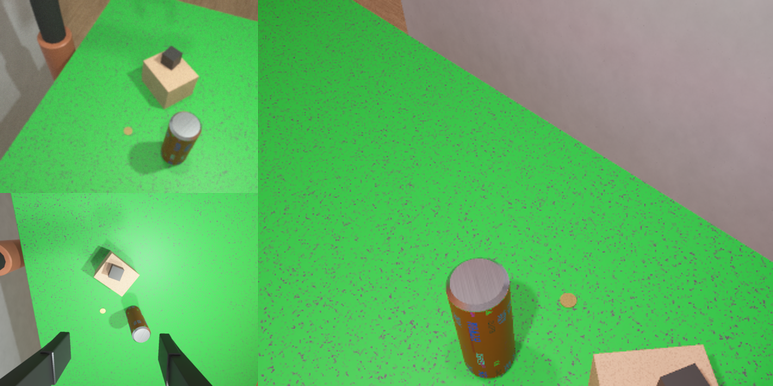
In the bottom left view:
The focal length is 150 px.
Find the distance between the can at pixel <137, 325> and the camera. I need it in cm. 41.3
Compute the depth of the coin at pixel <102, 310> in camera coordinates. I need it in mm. 511
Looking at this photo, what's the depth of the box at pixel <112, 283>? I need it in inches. 16.1
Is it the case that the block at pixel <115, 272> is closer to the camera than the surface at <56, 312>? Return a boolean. true
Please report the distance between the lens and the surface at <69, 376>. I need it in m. 0.588
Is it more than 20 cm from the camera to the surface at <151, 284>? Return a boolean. true
